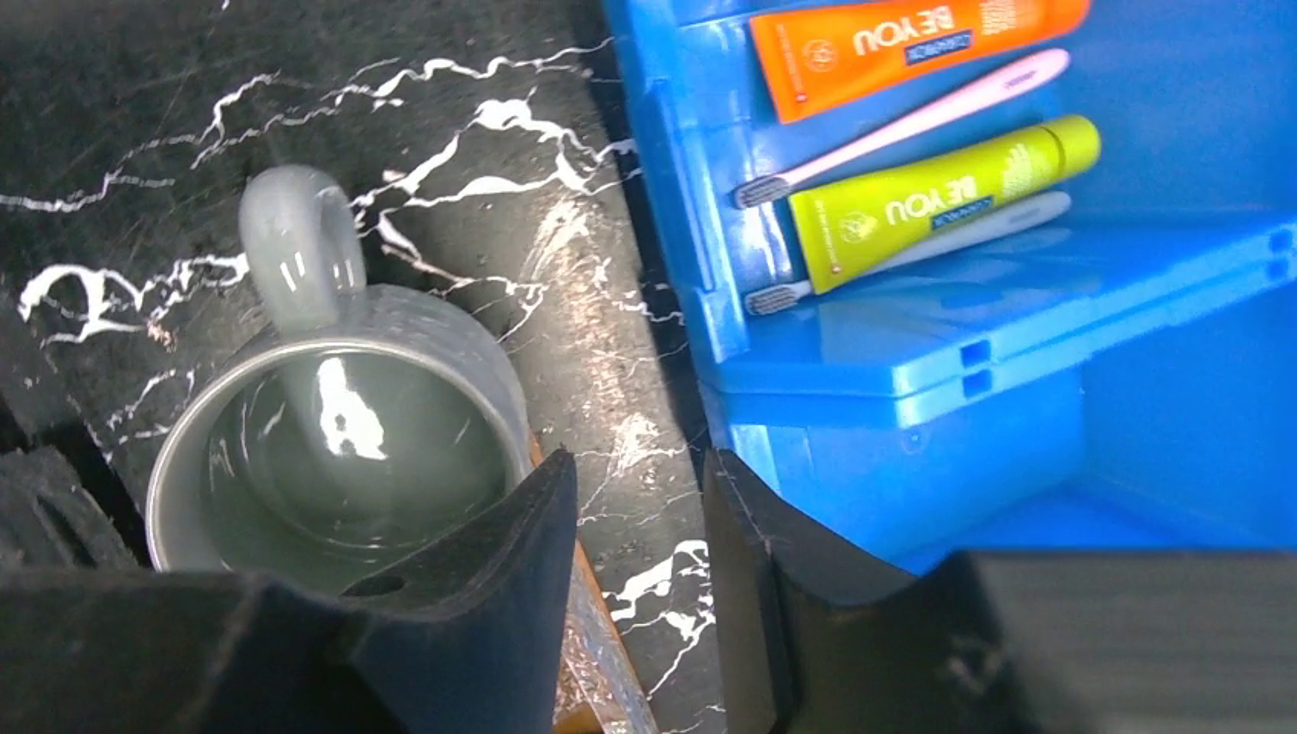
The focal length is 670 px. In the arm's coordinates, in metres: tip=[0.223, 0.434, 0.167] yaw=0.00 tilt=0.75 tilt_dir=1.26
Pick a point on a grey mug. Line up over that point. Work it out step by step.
Grey mug: at (349, 439)
Spot straight below the gripper: (536, 361)
Error right in the picture ≈ -0.073 m
Error up in the picture ≈ -0.022 m
Picture right, in the arm's axes = (cos(yaw), sin(yaw)) = (cos(0.00), sin(0.00)) = (1.000, 0.000)
Picture up, in the arm's axes = (-sin(yaw), cos(yaw)) = (0.000, 1.000)
Move = error right × picture right + error up × picture up = -0.073 × (1.000, 0.000) + (-0.022) × (0.000, 1.000) = (-0.073, -0.022) m
Target = tip + move = (0.223, 0.434) + (-0.073, -0.022) = (0.150, 0.412) m
Distance to move = √((-0.073)² + (-0.022)²) = 0.076 m
Lined up to begin with (within 0.02 m)? 0.076 ≥ 0.02, so no
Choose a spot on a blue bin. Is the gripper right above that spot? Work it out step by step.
Blue bin: at (933, 413)
Spot straight below the gripper: (536, 361)
Error right in the picture ≈ 0.111 m
Error up in the picture ≈ -0.006 m
Picture right, in the arm's axes = (cos(yaw), sin(yaw)) = (cos(0.00), sin(0.00)) = (1.000, 0.000)
Picture up, in the arm's axes = (-sin(yaw), cos(yaw)) = (0.000, 1.000)
Move = error right × picture right + error up × picture up = 0.111 × (1.000, 0.000) + (-0.006) × (0.000, 1.000) = (0.111, -0.006) m
Target = tip + move = (0.223, 0.434) + (0.111, -0.006) = (0.334, 0.428) m
Distance to move = √(0.111² + (-0.006)²) = 0.111 m
Lined up (within 0.02 m)? 0.111 ≥ 0.02, so no
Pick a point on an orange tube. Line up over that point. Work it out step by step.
Orange tube: at (840, 52)
Spot straight below the gripper: (536, 361)
Error right in the picture ≈ 0.126 m
Error up in the picture ≈ 0.127 m
Picture right, in the arm's axes = (cos(yaw), sin(yaw)) = (cos(0.00), sin(0.00)) = (1.000, 0.000)
Picture up, in the arm's axes = (-sin(yaw), cos(yaw)) = (0.000, 1.000)
Move = error right × picture right + error up × picture up = 0.126 × (1.000, 0.000) + 0.127 × (0.000, 1.000) = (0.126, 0.127) m
Target = tip + move = (0.223, 0.434) + (0.126, 0.127) = (0.349, 0.561) m
Distance to move = √(0.126² + 0.127²) = 0.179 m
Lined up to begin with (within 0.02 m)? 0.179 ≥ 0.02, so no
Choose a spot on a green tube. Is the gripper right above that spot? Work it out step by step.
Green tube: at (866, 214)
Spot straight below the gripper: (536, 361)
Error right in the picture ≈ 0.144 m
Error up in the picture ≈ 0.062 m
Picture right, in the arm's axes = (cos(yaw), sin(yaw)) = (cos(0.00), sin(0.00)) = (1.000, 0.000)
Picture up, in the arm's axes = (-sin(yaw), cos(yaw)) = (0.000, 1.000)
Move = error right × picture right + error up × picture up = 0.144 × (1.000, 0.000) + 0.062 × (0.000, 1.000) = (0.144, 0.062) m
Target = tip + move = (0.223, 0.434) + (0.144, 0.062) = (0.367, 0.496) m
Distance to move = √(0.144² + 0.062²) = 0.157 m
Lined up (within 0.02 m)? 0.157 ≥ 0.02, so no
